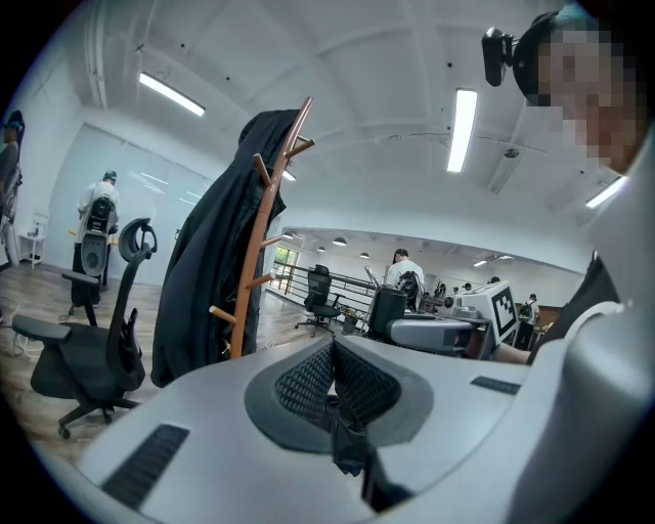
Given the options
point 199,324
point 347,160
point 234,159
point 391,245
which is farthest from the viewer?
point 391,245

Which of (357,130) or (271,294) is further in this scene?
(271,294)

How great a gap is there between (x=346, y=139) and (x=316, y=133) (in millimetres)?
626

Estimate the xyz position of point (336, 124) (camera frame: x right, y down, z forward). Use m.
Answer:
(0.134, -2.563, 2.322)

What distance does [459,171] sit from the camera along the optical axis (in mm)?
1532

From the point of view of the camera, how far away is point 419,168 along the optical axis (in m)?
2.658

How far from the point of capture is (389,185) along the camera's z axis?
3148 mm

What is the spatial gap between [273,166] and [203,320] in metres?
0.476

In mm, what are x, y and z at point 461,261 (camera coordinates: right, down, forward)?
(3770, 1, 3631)

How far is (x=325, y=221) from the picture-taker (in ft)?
12.606

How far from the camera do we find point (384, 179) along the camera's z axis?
10.555 ft

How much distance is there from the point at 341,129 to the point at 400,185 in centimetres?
170.5

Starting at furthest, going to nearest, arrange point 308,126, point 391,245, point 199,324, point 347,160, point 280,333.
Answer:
point 391,245, point 347,160, point 308,126, point 280,333, point 199,324

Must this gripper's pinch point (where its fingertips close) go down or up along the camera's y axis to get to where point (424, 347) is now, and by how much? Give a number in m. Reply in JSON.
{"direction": "down", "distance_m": 0.037}

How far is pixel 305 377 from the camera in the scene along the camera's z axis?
7.1 centimetres

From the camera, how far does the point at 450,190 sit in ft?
8.265

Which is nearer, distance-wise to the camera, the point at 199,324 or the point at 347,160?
the point at 199,324

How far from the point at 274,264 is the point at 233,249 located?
465.4 centimetres

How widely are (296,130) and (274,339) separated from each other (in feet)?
7.258

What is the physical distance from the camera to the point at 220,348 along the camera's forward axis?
358 mm

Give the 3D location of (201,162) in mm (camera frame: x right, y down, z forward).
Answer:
(-2761, -2149, 2422)

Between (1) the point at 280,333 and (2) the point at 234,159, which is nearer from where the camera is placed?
(2) the point at 234,159

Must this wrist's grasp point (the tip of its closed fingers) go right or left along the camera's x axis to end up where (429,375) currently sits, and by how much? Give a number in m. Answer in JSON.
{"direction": "right", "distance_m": 0.034}

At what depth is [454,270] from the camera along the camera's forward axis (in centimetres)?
370.2

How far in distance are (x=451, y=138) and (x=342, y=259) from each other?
4041 mm

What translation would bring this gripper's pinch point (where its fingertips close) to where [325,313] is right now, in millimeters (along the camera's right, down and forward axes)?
(-57, 784, 2285)

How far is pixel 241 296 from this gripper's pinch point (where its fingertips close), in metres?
0.352
